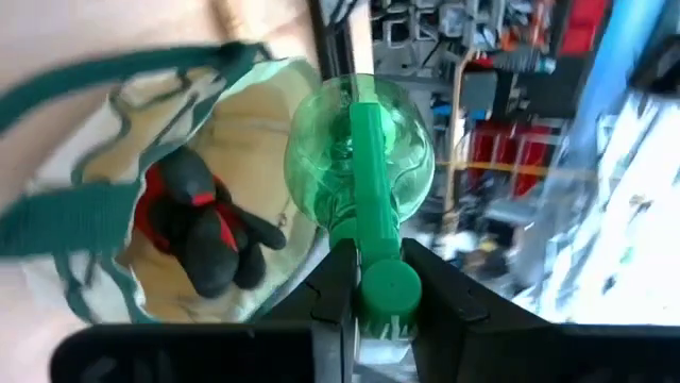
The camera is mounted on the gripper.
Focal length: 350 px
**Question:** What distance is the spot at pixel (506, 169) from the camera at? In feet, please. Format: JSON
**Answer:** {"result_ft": 17.0}

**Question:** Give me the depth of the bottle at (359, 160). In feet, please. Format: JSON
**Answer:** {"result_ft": 0.4}

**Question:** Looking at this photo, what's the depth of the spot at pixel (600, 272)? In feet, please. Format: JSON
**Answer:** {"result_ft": 15.8}

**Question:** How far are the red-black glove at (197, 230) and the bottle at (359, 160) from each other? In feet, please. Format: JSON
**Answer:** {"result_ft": 0.4}

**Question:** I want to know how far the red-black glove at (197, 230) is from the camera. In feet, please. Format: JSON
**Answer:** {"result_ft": 0.6}

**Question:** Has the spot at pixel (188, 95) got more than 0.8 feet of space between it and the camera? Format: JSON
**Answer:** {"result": false}

